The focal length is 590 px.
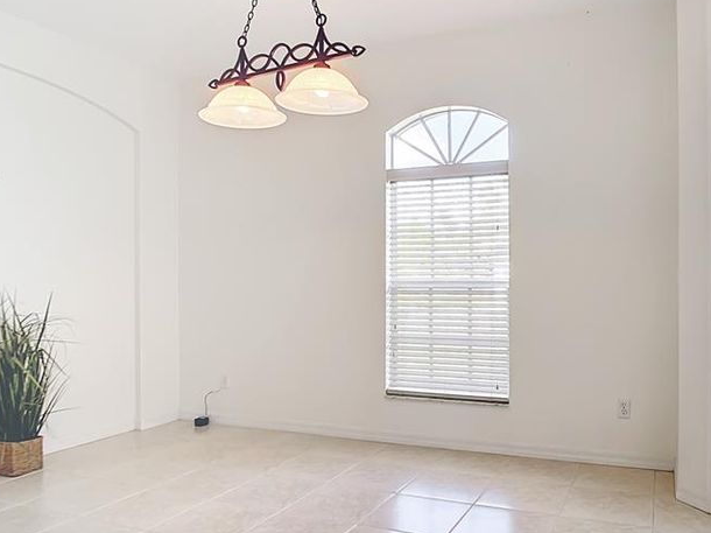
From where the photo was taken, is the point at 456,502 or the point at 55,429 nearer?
the point at 456,502

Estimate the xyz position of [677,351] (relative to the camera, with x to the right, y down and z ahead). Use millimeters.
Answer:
(1958, 517, 3330)

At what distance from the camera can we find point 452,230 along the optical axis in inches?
164

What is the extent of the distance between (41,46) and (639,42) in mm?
4009

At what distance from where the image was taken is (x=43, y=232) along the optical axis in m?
4.46

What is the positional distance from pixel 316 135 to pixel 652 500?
3.42 m

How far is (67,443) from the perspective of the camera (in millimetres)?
4533

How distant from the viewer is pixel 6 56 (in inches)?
166

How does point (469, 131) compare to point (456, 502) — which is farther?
point (469, 131)

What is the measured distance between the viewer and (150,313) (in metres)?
5.15

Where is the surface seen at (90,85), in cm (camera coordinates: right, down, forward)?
(-194, -134, 473)

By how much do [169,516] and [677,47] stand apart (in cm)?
373

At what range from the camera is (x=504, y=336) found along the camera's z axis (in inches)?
156

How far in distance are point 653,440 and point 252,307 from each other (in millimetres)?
3200

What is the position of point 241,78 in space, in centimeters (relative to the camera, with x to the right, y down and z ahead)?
(-51, -86, 283)

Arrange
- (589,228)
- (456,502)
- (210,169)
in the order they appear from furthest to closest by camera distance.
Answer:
1. (210,169)
2. (589,228)
3. (456,502)

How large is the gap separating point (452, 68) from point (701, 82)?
1.76 metres

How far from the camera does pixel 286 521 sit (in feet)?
9.73

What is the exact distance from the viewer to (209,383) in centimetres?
522

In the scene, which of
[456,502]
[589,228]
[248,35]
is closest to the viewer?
[456,502]

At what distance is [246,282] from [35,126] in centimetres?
180

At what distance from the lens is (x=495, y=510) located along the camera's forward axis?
9.68 feet

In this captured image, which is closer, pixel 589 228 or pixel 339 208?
pixel 589 228
